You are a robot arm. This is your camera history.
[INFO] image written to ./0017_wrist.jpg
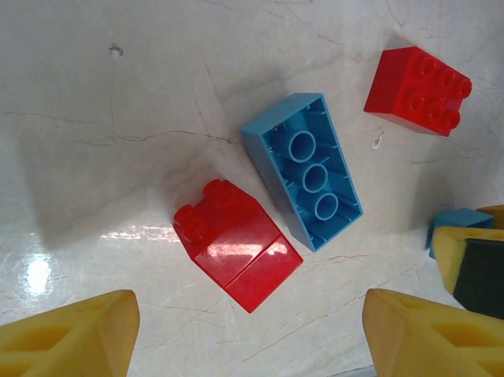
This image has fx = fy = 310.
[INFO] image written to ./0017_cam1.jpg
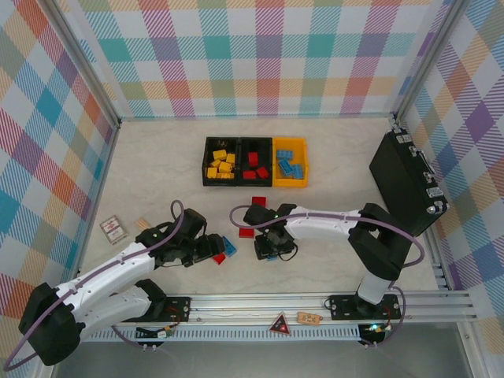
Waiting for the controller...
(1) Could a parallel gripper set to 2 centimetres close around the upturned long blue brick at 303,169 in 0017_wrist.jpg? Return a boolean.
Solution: false
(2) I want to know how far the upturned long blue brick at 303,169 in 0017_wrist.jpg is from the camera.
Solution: Estimated at 13 centimetres.
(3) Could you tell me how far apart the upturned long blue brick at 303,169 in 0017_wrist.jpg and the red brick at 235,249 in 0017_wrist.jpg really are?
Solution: It's about 4 centimetres.
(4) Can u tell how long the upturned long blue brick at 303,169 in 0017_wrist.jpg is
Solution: About 7 centimetres.
